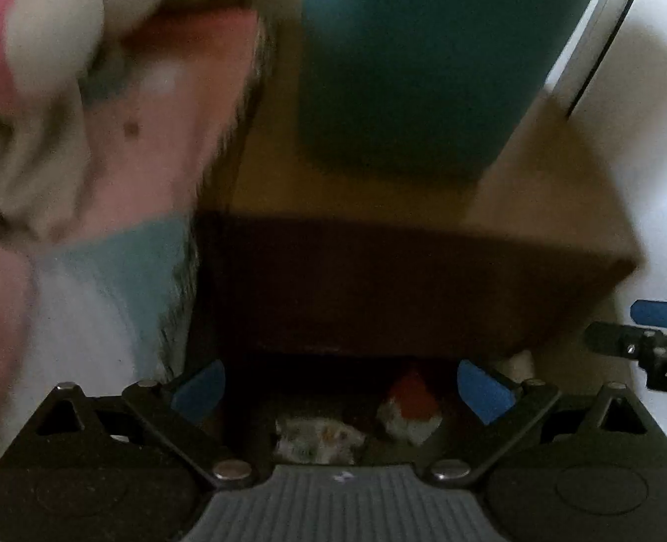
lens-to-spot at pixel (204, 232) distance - 11.5 inches
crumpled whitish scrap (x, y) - (319, 440)
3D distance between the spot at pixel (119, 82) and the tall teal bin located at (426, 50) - 12.2 inches
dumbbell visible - no
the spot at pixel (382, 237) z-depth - 12.0 inches
